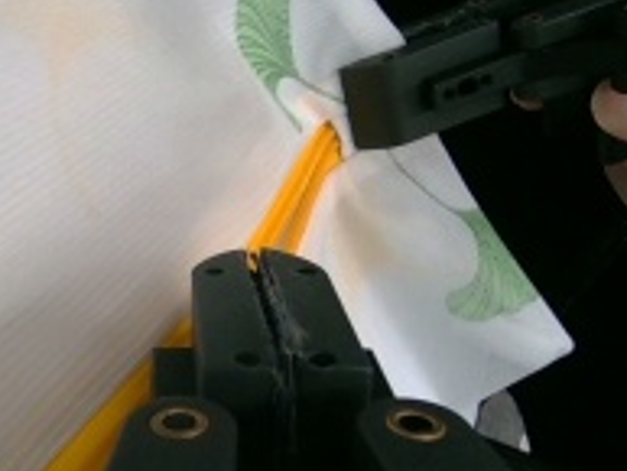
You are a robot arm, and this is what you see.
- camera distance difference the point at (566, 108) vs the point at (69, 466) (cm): 12.0
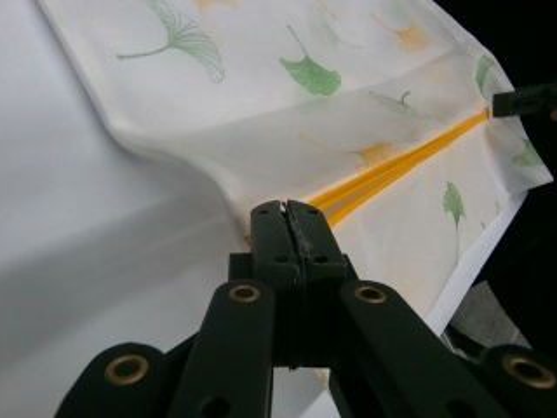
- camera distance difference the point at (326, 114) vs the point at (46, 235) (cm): 11.8
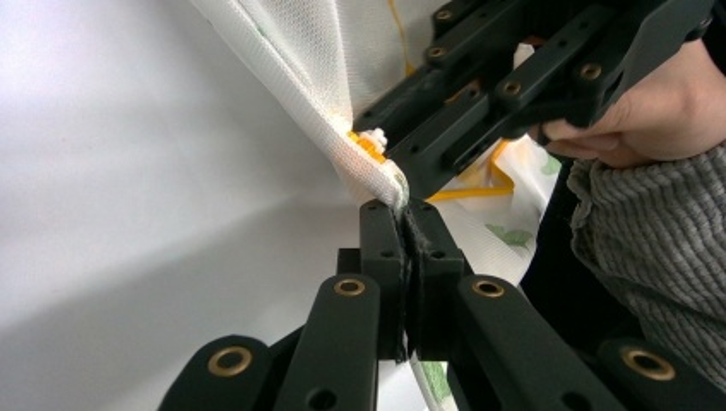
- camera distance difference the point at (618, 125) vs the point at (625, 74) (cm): 3.8
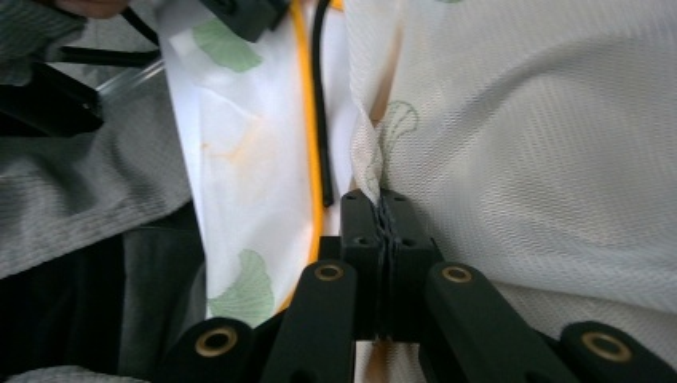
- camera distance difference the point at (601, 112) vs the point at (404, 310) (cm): 3.9
